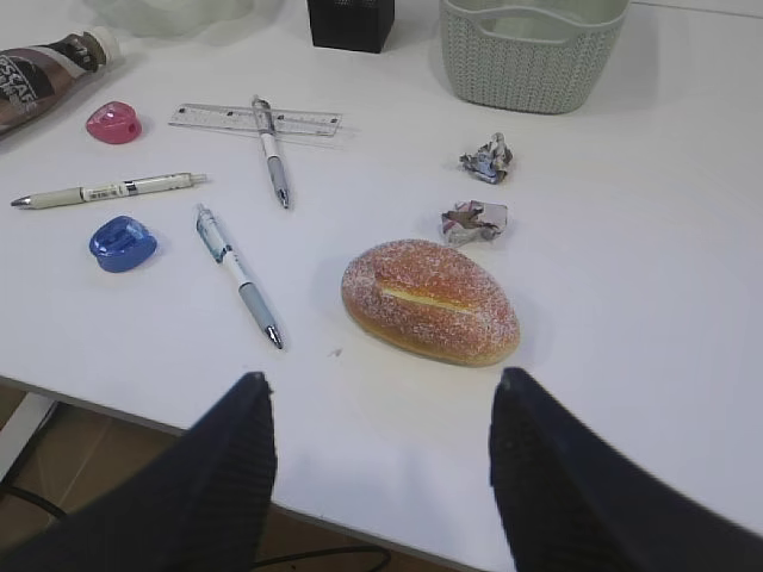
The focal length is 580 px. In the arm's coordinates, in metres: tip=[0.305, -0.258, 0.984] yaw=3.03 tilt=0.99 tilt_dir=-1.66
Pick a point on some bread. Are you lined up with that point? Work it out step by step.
Bread: pixel (414, 292)
Where the gripper would land, going straight down: (383, 539)
Gap right in the picture ≈ 0.020 m
Gap up in the picture ≈ 0.124 m
Picture right, in the arm's axes = (cos(yaw), sin(yaw)) = (cos(3.03), sin(3.03)) = (-0.994, 0.111)
Picture up, in the arm's axes = (-sin(yaw), cos(yaw)) = (-0.111, -0.994)
Move = gap right · picture right + gap up · picture up = 0.020 · (-0.994, 0.111) + 0.124 · (-0.111, -0.994) = (-0.034, -0.121) m
Goal = tip + move = (0.305, -0.258) + (-0.034, -0.121) = (0.271, -0.379) m
Length of the move = √((-0.034)² + (-0.121)²) = 0.126 m
Lined up (within 0.02 m)? 0.126 ≥ 0.02, so no
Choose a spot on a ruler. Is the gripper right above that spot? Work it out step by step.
Ruler: pixel (290, 122)
Where the gripper would land, going straight down: (383, 539)
Gap right in the picture ≈ -0.077 m
Gap up in the picture ≈ 0.347 m
Picture right, in the arm's axes = (cos(yaw), sin(yaw)) = (cos(3.03), sin(3.03)) = (-0.994, 0.111)
Picture up, in the arm's axes = (-sin(yaw), cos(yaw)) = (-0.111, -0.994)
Move = gap right · picture right + gap up · picture up = -0.077 · (-0.994, 0.111) + 0.347 · (-0.111, -0.994) = (0.038, -0.353) m
Goal = tip + move = (0.305, -0.258) + (0.038, -0.353) = (0.343, -0.611) m
Length of the move = √(0.038² + (-0.353)²) = 0.355 m
Lined up (within 0.02 m)? 0.355 ≥ 0.02, so no
